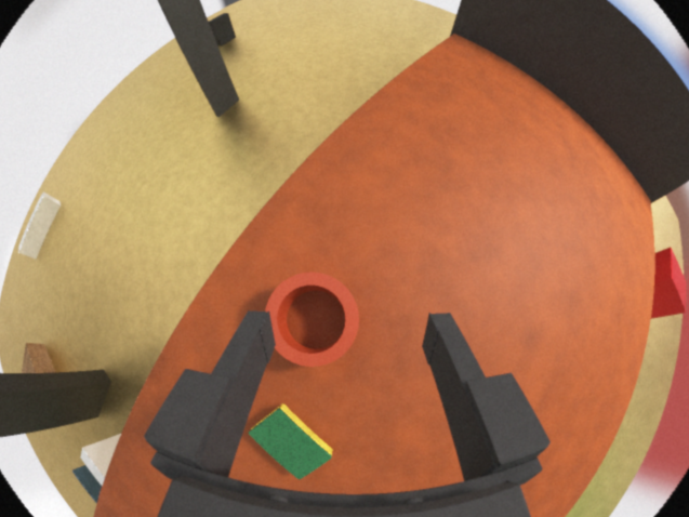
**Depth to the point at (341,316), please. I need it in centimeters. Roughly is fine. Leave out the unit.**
31

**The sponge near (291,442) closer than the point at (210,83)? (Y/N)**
Y.

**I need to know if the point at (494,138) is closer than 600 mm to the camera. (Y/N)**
Y.

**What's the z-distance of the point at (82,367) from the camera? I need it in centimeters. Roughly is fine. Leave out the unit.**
107

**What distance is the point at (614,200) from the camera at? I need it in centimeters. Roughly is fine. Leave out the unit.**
37

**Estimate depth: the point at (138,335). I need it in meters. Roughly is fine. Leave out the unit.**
1.17

